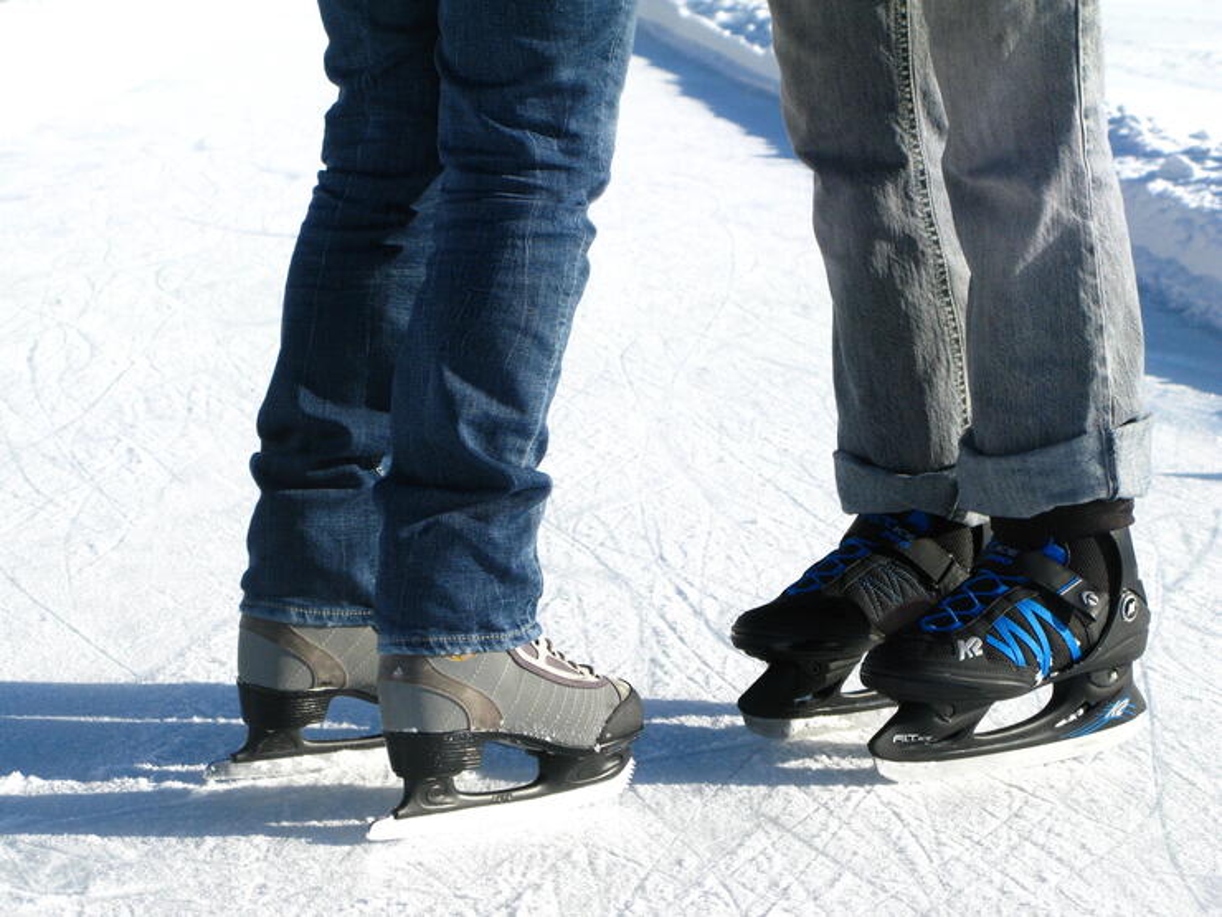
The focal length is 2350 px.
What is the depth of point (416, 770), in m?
2.276
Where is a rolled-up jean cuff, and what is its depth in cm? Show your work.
Location: (1057, 473)
Opposite edges: (960, 491), (1148, 456)
Size in the image = √((1148 - 960)² + (491 - 456)²) = 191 px
Physical size ≈ 19.5 cm
Distance from the camera = focal length · physical size / size in the image = 2350 · 19.5 / 191 = 239.9 cm
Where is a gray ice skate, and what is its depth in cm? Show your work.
Location: (511, 716)
Opposite edges: (388, 745), (639, 719)
Size in the image = √((639 - 388)² + (745 - 719)²) = 252 px
Physical size ≈ 24.7 cm
Distance from the camera = focal length · physical size / size in the image = 2350 · 24.7 / 252 = 230.3 cm
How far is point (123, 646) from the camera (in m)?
2.815
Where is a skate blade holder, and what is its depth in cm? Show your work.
Location: (1013, 757)
Opposite edges: (884, 777), (1145, 731)
Size in the image = √((1145 - 884)² + (777 - 731)²) = 265 px
Physical size ≈ 27.7 cm
Distance from the camera = focal length · physical size / size in the image = 2350 · 27.7 / 265 = 245.6 cm
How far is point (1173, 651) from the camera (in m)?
2.751
